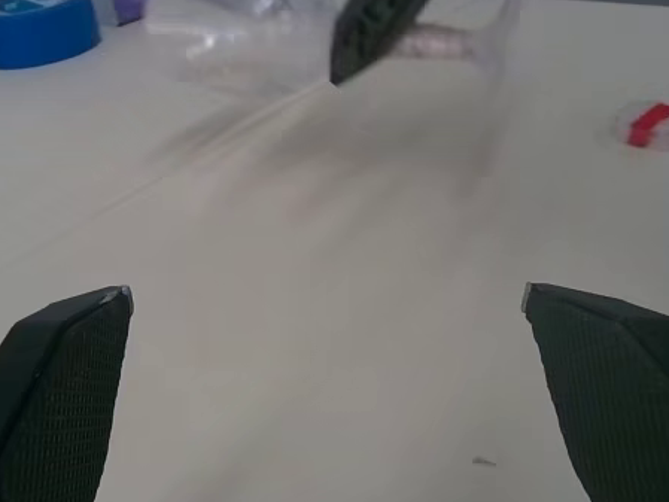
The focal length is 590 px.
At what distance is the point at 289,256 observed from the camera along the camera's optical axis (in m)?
0.261

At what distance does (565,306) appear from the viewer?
0.305ft

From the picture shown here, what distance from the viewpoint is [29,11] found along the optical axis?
0.500 m

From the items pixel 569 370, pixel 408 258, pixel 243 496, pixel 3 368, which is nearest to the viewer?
pixel 3 368

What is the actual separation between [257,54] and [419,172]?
0.344ft

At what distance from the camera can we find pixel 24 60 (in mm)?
504

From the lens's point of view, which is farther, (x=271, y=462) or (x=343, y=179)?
(x=343, y=179)

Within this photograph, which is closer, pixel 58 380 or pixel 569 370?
pixel 58 380

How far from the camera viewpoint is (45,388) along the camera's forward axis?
6.5cm

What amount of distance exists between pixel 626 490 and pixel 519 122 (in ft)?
0.998

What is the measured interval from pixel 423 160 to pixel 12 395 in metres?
0.286

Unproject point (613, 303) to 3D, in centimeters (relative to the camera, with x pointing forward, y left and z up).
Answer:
(8.8, -4.0, -0.8)

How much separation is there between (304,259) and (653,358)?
0.193m

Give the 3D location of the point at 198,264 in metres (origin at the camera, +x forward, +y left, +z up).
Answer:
(0.260, 0.061, -0.006)

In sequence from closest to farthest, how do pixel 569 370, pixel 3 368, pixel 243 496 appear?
pixel 3 368, pixel 569 370, pixel 243 496

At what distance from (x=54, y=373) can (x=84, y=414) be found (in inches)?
0.42

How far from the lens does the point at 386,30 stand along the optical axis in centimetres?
25.9

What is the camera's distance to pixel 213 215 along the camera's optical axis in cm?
29.4

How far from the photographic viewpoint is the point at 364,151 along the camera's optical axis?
341 millimetres

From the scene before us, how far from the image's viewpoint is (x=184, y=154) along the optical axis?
0.351 m

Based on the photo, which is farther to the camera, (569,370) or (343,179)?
(343,179)

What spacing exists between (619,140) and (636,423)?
294 millimetres

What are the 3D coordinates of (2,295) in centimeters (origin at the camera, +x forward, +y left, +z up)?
(24.8, 14.7, -2.0)
